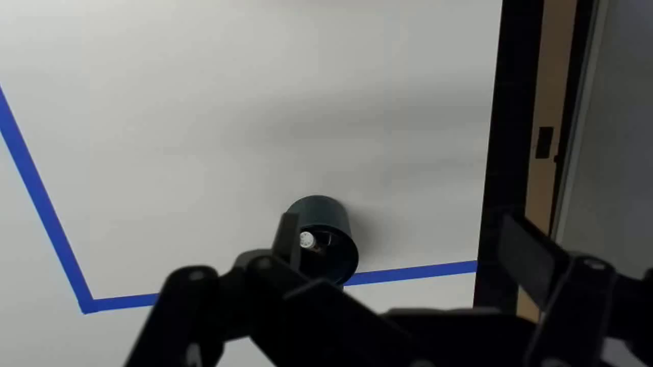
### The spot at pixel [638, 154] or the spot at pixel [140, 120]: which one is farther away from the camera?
spot at pixel [638, 154]

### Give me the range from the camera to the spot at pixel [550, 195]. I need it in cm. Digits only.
150.9

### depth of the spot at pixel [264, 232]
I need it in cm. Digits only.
55.0

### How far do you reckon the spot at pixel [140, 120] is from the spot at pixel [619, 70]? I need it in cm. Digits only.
132.6

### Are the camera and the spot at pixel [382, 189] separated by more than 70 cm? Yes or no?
no

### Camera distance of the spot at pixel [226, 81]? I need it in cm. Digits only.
45.9

